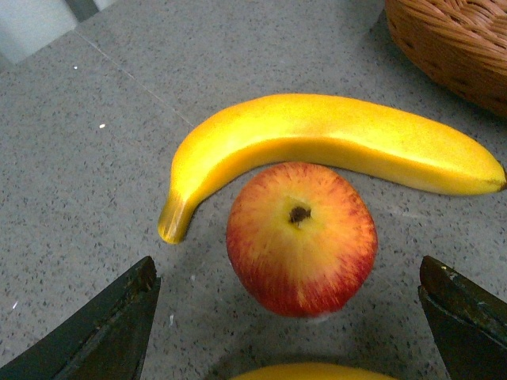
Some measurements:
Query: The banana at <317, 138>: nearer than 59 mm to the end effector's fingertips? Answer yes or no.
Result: No.
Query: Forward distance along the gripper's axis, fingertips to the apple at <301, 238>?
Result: Still 2.2 cm.
